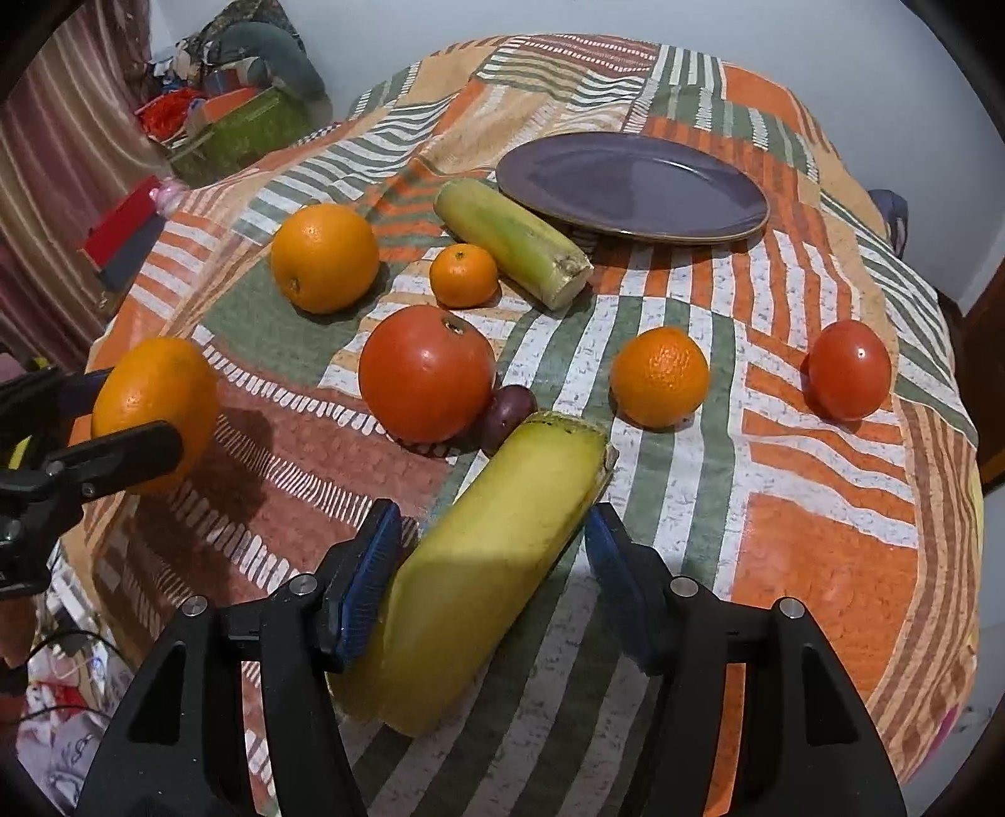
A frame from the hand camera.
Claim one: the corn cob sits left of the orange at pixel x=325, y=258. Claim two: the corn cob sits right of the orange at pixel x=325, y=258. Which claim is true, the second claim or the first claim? the second claim
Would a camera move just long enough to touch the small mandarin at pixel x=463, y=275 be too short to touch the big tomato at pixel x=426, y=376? no
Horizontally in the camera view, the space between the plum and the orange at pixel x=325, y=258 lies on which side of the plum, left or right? left
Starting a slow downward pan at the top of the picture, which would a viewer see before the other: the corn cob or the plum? the corn cob
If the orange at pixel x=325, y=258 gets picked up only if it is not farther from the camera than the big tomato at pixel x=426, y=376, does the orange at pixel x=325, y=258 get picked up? no
